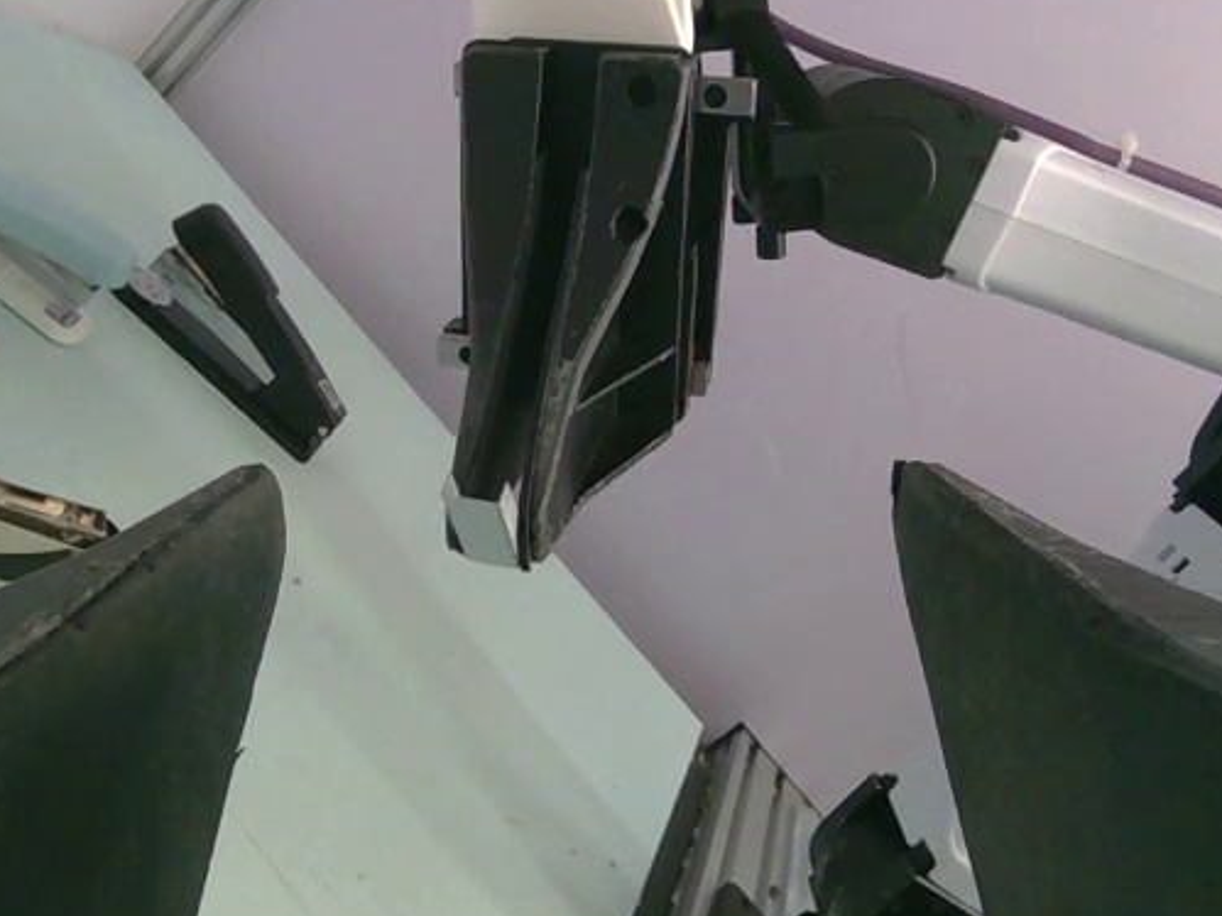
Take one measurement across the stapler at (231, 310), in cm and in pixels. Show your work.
Actual size ~ 13.5 cm
Opposite edges: (167, 251), (344, 414)
Size in pixels = sqrt((344 - 167)**2 + (414 - 251)**2) = 241 px
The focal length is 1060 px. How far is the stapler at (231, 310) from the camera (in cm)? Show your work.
Depth = focal length * actual size / size in pixels = 1060 * 13.5 / 241 = 59.4 cm
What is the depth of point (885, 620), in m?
0.804
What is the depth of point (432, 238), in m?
0.862
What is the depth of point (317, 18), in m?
0.872
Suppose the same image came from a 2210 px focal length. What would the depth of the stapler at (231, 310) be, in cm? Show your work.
Depth = focal length * actual size / size in pixels = 2210 * 13.5 / 241 = 123.8 cm
